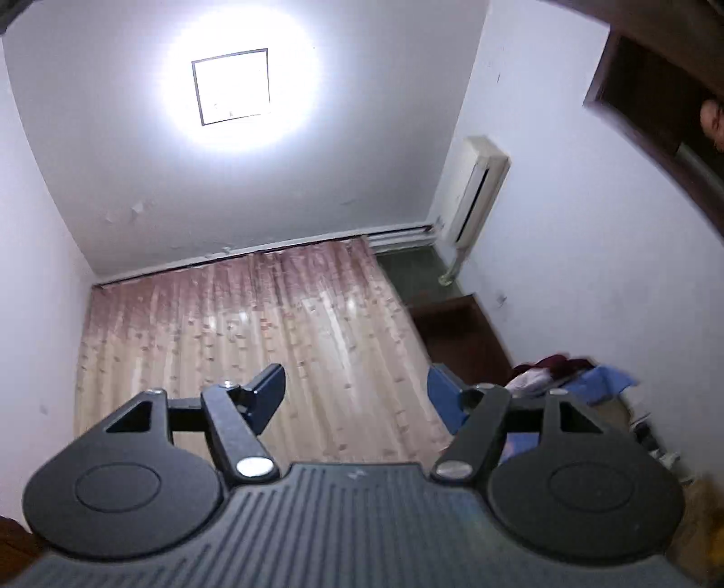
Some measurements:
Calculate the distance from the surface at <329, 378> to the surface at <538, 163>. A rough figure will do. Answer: approx. 1.6m
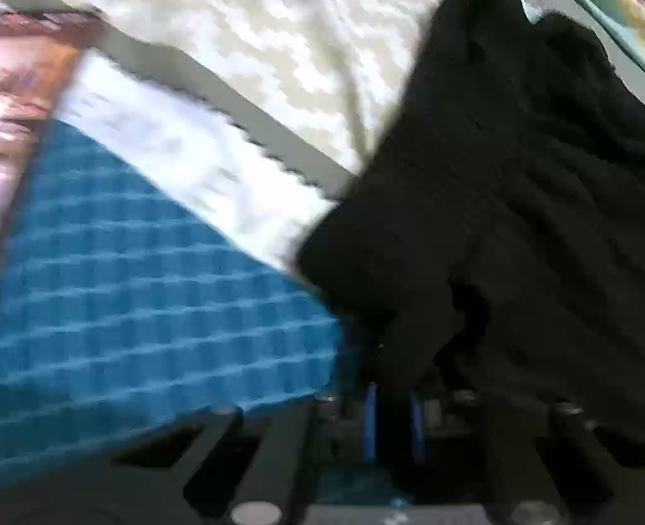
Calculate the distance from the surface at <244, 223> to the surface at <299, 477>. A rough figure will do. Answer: approx. 0.1m
